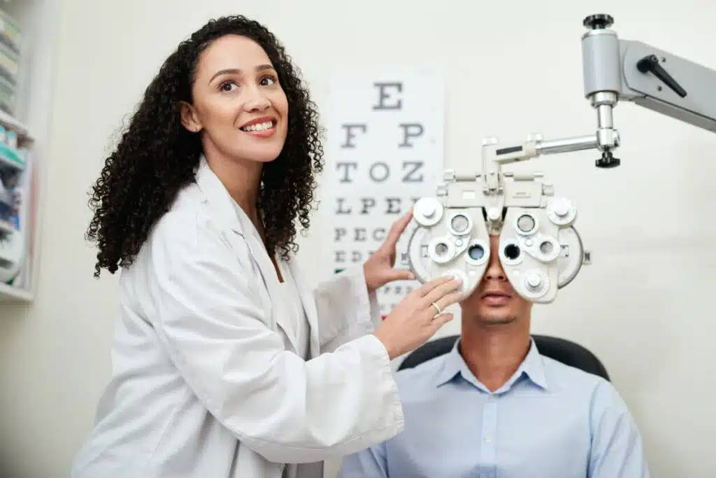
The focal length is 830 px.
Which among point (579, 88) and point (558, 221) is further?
point (579, 88)

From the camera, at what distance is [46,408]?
6.85ft

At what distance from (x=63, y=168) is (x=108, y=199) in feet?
2.59

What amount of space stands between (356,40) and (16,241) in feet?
3.20

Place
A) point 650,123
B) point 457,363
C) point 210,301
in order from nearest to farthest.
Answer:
point 210,301
point 457,363
point 650,123

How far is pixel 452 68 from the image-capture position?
6.82 feet

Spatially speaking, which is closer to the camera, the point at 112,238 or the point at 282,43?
the point at 112,238

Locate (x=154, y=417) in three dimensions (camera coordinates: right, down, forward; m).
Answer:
(-0.32, 0.28, 1.30)

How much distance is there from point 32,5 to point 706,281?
6.06ft

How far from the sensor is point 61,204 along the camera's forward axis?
2.16 metres

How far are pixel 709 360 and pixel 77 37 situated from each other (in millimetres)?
1789

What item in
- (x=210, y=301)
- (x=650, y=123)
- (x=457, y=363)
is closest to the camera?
(x=210, y=301)

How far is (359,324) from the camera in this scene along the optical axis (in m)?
1.69

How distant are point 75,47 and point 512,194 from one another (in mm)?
1336

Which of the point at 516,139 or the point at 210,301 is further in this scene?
the point at 516,139

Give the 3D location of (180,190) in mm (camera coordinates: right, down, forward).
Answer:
(-310, -84, 1451)

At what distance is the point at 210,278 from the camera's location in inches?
50.1

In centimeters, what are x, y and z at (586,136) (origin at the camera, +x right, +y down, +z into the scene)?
(40, -18, 144)

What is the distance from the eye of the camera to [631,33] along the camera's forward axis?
6.60ft

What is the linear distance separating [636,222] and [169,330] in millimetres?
1174

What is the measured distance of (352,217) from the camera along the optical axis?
2061mm

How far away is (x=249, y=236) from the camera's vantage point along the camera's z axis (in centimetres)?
145

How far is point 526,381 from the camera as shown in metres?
1.60
